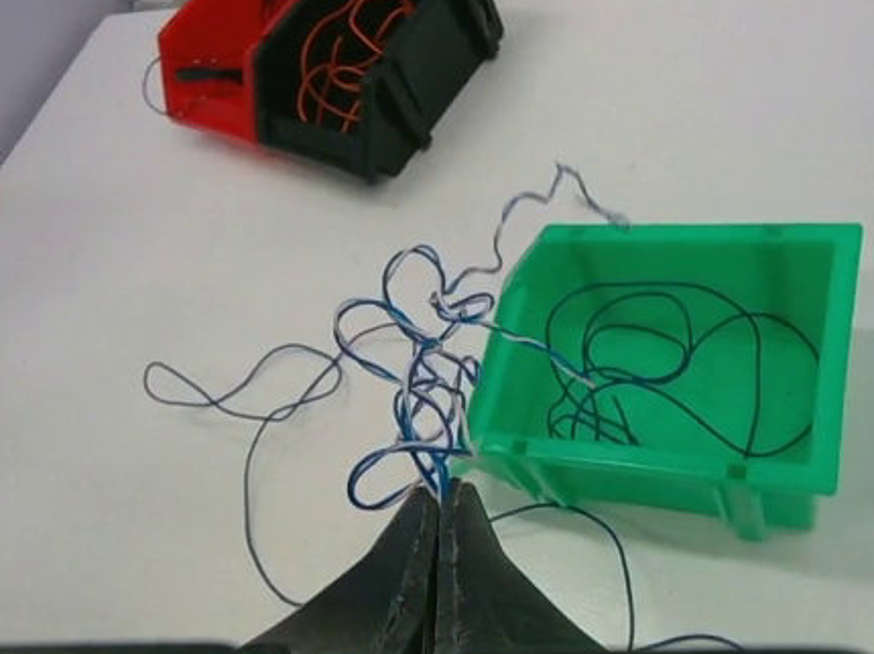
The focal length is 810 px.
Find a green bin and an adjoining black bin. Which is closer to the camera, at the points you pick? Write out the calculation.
Green bin: at (702, 336), depth ≈ 41.4 cm
Adjoining black bin: at (450, 35), depth ≈ 54.1 cm
Comparison: 41.4 < 54.1
Closer to the camera: green bin
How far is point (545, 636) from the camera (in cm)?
7.9
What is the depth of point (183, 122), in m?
0.64
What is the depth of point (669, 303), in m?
0.41
